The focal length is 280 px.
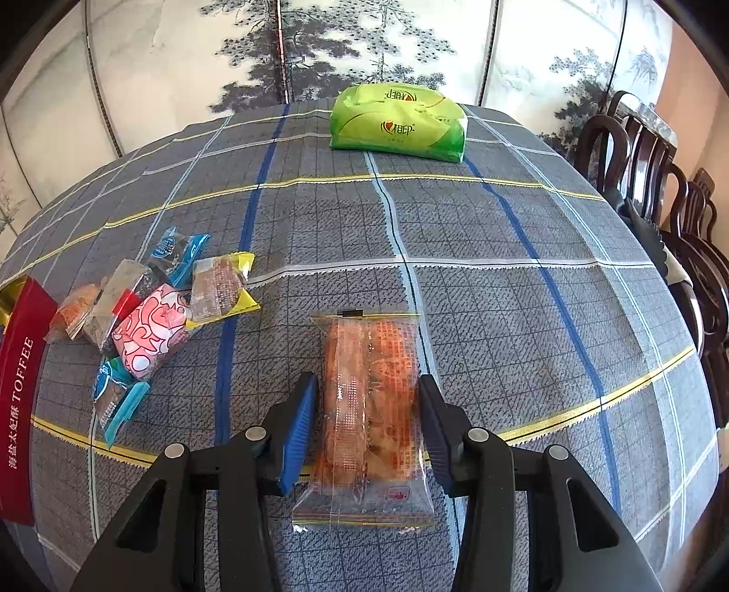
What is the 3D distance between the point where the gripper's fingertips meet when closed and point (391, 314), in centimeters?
4.1

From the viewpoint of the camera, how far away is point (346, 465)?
0.310ft

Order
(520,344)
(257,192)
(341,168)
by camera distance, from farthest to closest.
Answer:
(341,168), (257,192), (520,344)

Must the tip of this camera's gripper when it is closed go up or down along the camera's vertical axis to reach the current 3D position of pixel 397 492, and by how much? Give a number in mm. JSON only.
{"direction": "down", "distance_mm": 36}

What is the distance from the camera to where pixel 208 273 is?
0.136m

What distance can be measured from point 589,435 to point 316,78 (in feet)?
2.288

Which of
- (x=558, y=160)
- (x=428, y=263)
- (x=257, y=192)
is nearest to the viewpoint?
(x=428, y=263)

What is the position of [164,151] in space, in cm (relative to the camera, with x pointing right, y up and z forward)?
(-31.4, 24.5, 30.2)

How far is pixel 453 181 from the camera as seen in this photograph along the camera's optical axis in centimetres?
22.9

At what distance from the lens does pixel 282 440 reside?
73mm

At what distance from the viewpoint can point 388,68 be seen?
1.492ft

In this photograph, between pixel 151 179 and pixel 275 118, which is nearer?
pixel 151 179

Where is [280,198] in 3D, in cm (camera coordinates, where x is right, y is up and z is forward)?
(-6.9, 8.9, 20.8)

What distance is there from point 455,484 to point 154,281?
187 mm

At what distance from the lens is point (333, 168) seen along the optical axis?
0.235 m

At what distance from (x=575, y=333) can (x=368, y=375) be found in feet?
0.462

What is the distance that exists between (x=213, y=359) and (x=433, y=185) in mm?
214

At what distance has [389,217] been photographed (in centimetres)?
19.5

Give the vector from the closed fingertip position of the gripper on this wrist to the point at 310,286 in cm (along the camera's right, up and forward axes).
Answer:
(-3.3, 5.0, 3.1)

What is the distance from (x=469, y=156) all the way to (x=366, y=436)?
0.969 ft

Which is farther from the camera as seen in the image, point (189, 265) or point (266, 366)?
point (189, 265)

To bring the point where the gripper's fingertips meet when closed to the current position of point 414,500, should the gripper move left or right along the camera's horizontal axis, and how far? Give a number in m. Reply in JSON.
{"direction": "right", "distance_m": 0.019}

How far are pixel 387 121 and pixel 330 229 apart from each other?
0.441 ft

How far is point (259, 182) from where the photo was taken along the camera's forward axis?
0.224 m

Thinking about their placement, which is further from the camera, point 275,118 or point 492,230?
point 275,118

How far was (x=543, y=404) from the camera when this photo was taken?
122 mm

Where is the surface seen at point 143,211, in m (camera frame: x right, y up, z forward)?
(-0.234, 0.103, 0.213)
